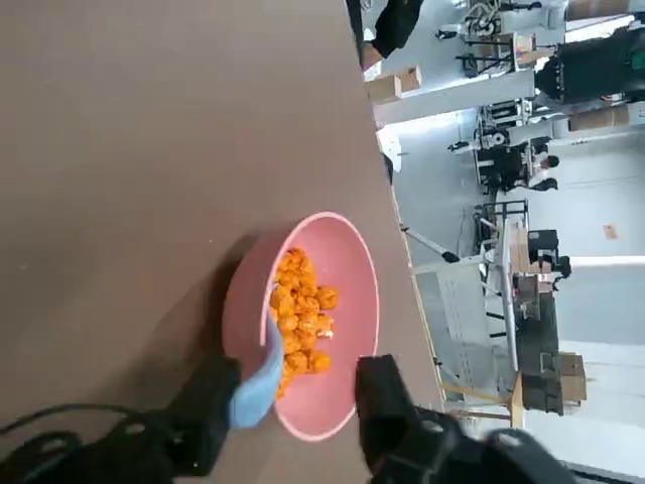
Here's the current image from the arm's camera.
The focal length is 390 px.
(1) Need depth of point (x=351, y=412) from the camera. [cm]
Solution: 25.2 cm
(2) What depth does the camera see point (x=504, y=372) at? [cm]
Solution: 268.4 cm
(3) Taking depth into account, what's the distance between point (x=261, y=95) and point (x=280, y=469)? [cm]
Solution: 26.9 cm
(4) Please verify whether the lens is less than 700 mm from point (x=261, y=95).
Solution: Yes
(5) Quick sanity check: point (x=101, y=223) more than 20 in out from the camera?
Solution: No
